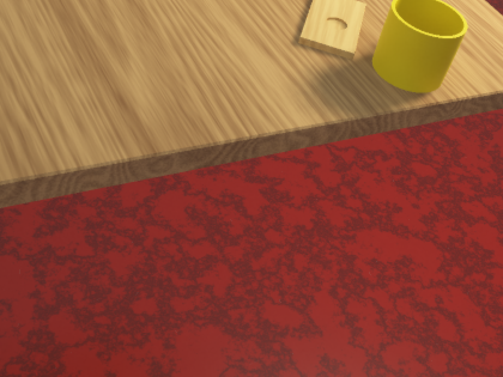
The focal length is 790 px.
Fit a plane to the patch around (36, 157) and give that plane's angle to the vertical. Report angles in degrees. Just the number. 90
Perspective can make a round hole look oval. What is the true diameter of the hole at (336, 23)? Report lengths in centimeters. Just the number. 2.5
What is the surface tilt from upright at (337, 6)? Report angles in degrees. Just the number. 90
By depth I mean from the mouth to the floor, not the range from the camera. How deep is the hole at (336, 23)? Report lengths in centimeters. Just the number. 0.4
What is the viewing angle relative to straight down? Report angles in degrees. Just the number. 47
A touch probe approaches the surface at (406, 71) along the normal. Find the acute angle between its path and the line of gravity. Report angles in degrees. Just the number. 89
